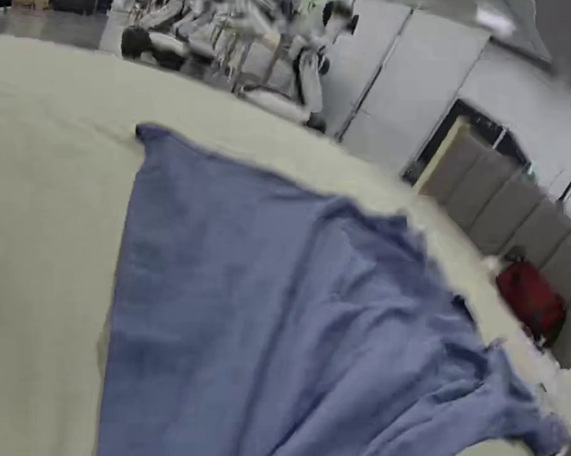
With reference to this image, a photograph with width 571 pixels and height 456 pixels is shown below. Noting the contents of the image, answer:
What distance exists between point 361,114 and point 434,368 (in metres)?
3.56

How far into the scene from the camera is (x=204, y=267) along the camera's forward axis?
265mm

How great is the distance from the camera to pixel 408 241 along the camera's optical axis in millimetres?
593

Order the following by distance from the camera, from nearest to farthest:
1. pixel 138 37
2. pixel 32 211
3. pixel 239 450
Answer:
pixel 239 450 < pixel 32 211 < pixel 138 37

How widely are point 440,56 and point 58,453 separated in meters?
3.54

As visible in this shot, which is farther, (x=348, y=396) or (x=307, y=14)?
(x=307, y=14)

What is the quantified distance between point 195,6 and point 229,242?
387.4 cm

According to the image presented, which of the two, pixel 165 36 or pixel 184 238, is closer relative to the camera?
pixel 184 238

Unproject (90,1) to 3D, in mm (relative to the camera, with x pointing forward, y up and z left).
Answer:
(5567, 4751, 3334)

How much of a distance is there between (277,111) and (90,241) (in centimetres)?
253.7

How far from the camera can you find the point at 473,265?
3.304 ft

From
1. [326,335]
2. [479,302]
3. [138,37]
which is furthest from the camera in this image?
[138,37]

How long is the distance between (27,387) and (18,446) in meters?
0.03

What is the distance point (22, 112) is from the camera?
33.9 cm

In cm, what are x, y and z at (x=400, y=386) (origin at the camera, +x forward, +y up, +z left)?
(27.0, -12.2, -10.1)

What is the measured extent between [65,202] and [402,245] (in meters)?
0.50

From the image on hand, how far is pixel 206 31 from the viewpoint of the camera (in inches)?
177.30

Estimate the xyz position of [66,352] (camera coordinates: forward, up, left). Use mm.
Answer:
(147, -61, 108)

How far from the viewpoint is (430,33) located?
9.742 ft

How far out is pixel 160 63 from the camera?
3304 millimetres

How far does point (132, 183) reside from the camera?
0.32m

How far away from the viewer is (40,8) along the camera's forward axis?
16.425ft

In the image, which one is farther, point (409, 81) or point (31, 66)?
point (409, 81)
